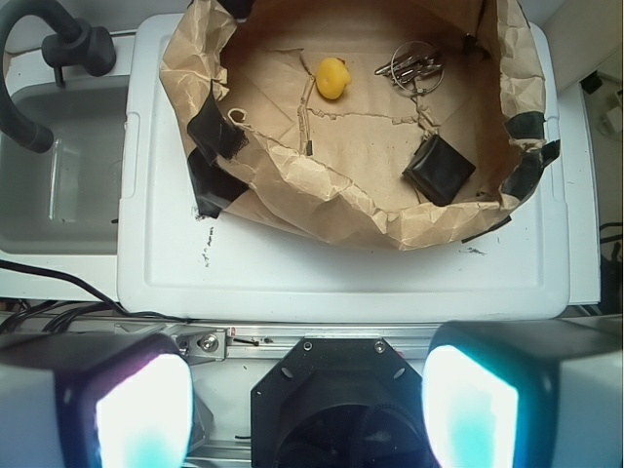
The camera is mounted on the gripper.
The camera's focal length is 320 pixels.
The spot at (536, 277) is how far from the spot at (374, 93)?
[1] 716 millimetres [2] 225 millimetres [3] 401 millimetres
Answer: 2
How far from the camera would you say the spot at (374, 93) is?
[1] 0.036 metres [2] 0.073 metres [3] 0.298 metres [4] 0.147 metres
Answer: 3
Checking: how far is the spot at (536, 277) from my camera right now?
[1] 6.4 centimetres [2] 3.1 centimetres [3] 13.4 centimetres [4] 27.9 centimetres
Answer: 4
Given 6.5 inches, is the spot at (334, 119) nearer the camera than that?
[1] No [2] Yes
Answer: 1
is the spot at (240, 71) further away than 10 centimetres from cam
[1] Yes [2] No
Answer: 1
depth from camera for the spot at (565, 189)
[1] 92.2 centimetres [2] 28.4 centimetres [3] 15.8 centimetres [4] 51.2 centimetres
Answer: 2
